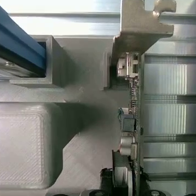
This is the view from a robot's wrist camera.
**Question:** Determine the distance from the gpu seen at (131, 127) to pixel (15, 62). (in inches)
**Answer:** Roughly 3.1 inches.

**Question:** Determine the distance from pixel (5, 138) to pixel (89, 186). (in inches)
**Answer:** Roughly 6.3 inches.

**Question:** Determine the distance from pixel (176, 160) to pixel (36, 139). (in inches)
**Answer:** Roughly 7.1 inches.

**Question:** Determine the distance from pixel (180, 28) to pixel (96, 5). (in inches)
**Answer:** Roughly 3.4 inches.

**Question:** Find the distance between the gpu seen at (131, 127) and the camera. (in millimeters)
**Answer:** Roughly 133 millimeters.

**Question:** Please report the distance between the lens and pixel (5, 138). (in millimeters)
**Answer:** Roughly 68 millimeters.

